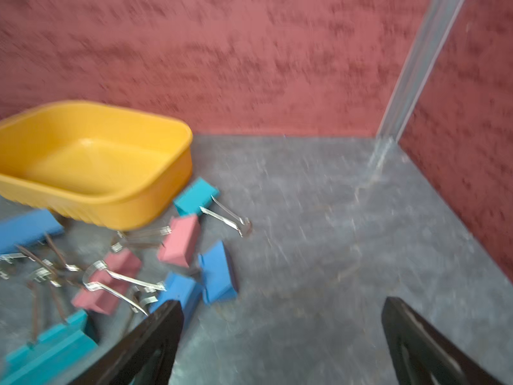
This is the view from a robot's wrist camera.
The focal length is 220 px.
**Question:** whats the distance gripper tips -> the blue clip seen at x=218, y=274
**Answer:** Approximately 147 millimetres.

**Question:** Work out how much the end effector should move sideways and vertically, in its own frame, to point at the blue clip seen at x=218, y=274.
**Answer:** 64 millimetres left / 85 millimetres down.

